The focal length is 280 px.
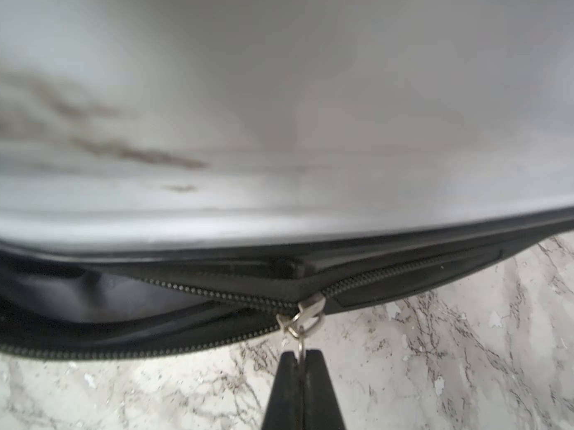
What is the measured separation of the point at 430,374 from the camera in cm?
23.0

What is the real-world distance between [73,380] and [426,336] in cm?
26.1

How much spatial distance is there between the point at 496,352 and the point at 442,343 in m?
0.057

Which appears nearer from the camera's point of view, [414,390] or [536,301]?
[414,390]

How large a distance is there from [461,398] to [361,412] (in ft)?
0.303

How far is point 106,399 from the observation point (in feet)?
0.597

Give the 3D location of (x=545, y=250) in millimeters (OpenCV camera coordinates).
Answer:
(264, 34, 277)

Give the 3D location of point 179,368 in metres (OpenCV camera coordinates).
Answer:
(-0.073, 0.098, 0.193)

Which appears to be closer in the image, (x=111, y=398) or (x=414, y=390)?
(x=111, y=398)

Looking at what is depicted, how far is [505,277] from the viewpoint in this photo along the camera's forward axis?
0.858 feet

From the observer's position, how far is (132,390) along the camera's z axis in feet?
0.609

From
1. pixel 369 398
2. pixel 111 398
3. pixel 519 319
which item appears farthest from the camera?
pixel 519 319

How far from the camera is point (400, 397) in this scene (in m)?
0.221

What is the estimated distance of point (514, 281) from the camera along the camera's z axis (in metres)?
0.263

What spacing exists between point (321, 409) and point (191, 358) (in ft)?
0.505

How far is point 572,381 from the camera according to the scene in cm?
25.9

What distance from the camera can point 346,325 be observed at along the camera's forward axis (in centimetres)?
22.2

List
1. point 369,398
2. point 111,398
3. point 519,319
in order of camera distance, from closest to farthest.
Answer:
point 111,398, point 369,398, point 519,319

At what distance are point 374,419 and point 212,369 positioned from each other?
0.130 metres

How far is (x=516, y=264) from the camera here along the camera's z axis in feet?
0.875

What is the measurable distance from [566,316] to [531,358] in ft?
0.205

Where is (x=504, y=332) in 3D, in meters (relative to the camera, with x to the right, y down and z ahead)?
(0.201, 0.101, 0.252)
